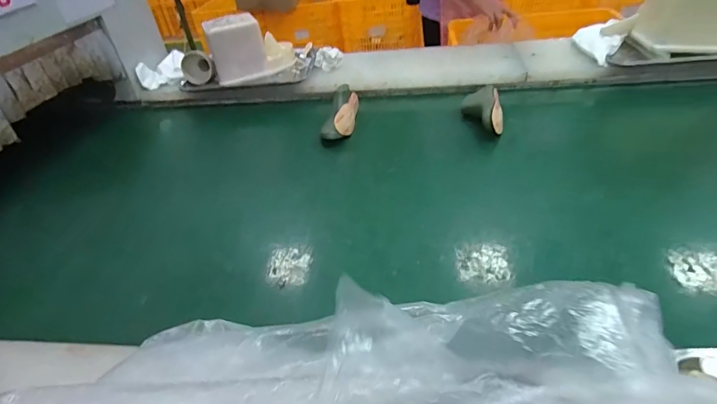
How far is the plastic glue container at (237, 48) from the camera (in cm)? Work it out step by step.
Opposite edges: (226, 15), (246, 76)
Physical span ≈ 18.1 cm
Apparent span = sqrt((246 - 226)^2 + (76 - 15)^2) = 64 px
Focal length ≈ 410 px
Distance from the camera = focal length * physical span / apparent span = 410 * 18.1 / 64 = 116.0 cm
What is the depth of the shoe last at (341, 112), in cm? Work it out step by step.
Opposite edges: (347, 84), (326, 141)
Physical span ≈ 15.1 cm
Apparent span = sqrt((347 - 326)^2 + (141 - 84)^2) = 61 px
Distance from the camera = focal length * physical span / apparent span = 410 * 15.1 / 61 = 101.5 cm
